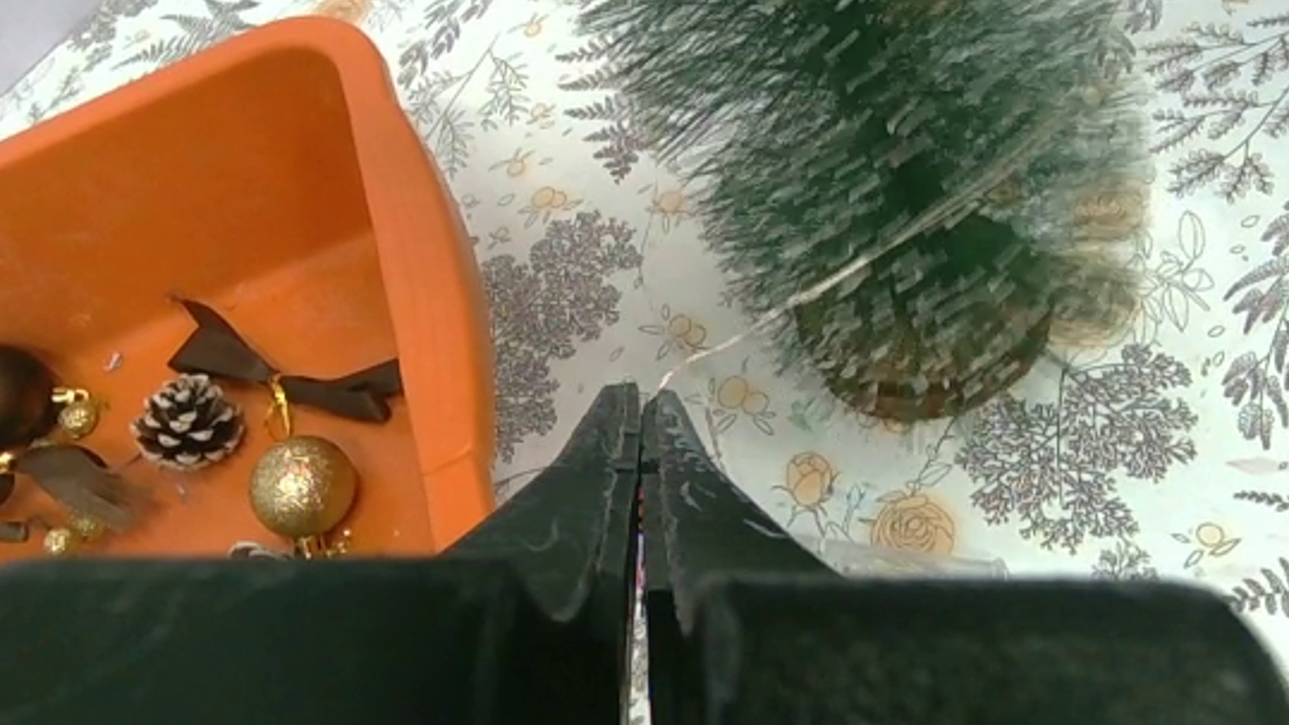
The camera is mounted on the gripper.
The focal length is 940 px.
At a 6 cm opening, is the gold glitter ball narrow enough for the gripper fingers? yep
How must the small pinecone at (190, 419) translate in the camera frame (left/right, up/down, forward/back) to arrive where the gold glitter ball at (302, 489) is? [cm] right: 5.3 cm; down: 2.2 cm; back: 2.3 cm
